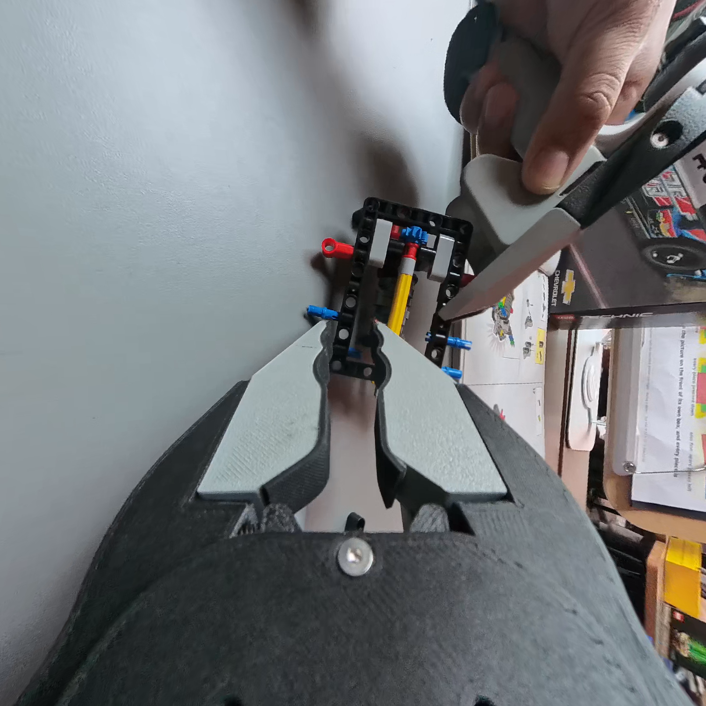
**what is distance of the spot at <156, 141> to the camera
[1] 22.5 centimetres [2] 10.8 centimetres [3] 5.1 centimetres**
2

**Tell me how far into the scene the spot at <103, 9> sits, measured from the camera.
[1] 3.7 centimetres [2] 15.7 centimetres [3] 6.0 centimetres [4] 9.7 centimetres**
4

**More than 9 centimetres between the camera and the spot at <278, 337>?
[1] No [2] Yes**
2

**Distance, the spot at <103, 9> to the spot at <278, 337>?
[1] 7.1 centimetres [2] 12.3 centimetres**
2

